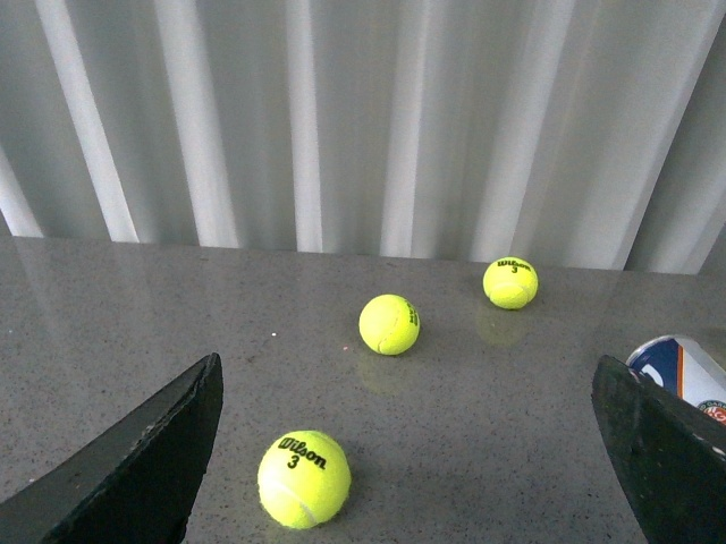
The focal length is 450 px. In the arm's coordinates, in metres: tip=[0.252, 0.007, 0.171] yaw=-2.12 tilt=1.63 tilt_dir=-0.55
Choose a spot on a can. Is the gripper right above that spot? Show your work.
Can: pixel (678, 365)
Going straight down, the gripper lands: below the image
Gap right in the image ≈ 0.242 m
Gap up in the image ≈ 0.198 m
Image right, in the arm's axes = (cos(yaw), sin(yaw)) = (cos(-2.12), sin(-2.12)) = (-0.522, -0.853)
Image up, in the arm's axes = (-sin(yaw), cos(yaw)) = (0.853, -0.522)
Move = gap right × image right + gap up × image up = 0.242 × (-0.522, -0.853) + 0.198 × (0.853, -0.522) = (0.043, -0.310) m
Target = tip + move = (0.252, 0.007) + (0.043, -0.310) = (0.295, -0.303) m
Length of the move = √(0.043² + (-0.310)²) = 0.313 m
Lined up (within 0.02 m)? 0.313 ≥ 0.02, so no
